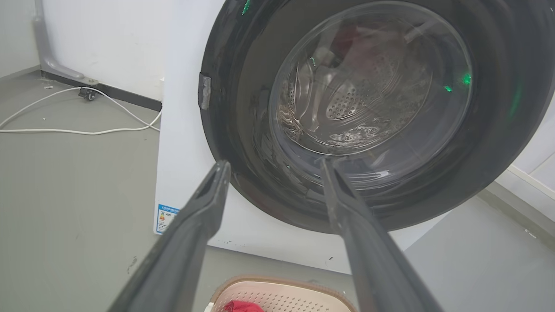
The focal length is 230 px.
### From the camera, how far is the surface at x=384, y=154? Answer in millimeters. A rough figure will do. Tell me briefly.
The camera is 455 mm from the surface at x=384, y=154.

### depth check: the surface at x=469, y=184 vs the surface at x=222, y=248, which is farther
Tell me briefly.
That would be the surface at x=222, y=248.

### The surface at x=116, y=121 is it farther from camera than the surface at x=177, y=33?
Yes.

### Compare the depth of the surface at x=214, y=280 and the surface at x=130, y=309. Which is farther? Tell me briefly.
That would be the surface at x=214, y=280.

